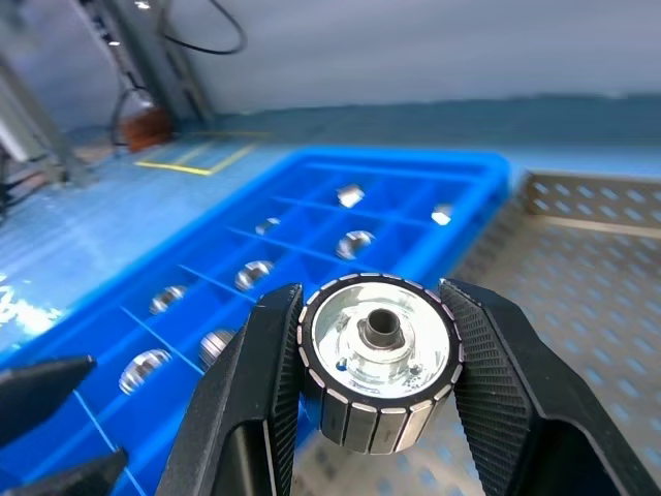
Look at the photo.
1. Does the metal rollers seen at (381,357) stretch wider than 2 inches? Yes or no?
no
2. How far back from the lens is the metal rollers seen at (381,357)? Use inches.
3.1
